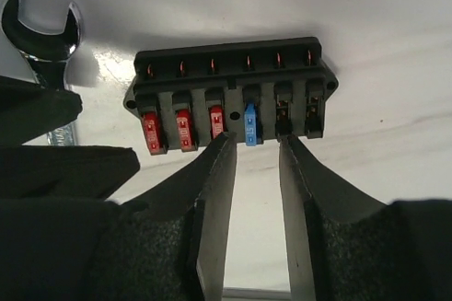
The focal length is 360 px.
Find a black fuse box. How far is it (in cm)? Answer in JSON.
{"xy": [260, 90], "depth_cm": 17.4}
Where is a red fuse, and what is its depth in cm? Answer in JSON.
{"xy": [182, 118], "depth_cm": 17.2}
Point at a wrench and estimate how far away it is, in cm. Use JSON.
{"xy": [47, 53], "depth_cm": 17.1}
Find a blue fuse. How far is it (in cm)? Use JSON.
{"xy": [249, 115], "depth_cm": 17.5}
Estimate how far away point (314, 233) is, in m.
0.062
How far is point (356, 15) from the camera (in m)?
0.186
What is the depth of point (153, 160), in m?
0.222
